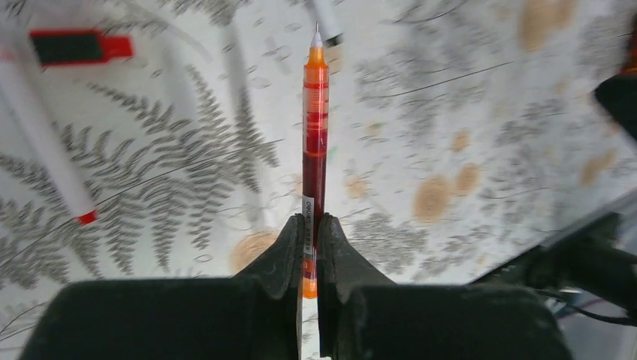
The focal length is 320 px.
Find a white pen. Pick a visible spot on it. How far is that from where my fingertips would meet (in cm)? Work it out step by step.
Where the fingertips would meet: pixel (315, 224), depth ≈ 14.9 cm
White pen: pixel (25, 104), depth ≈ 13.2 cm
Ahead = object depth − fingertip depth = 13.2 − 14.9 = -1.7 cm
Right of the fingertips ≈ -12.0 cm
Down from the fingertips ≈ -5.1 cm
Total distance = √(ahead² + right² + down²) = √((-1.7)² + (-12.0)² + (-5.1)²) = 13.1 cm
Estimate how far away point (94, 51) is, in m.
0.130
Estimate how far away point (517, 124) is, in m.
0.294
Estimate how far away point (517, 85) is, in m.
0.280
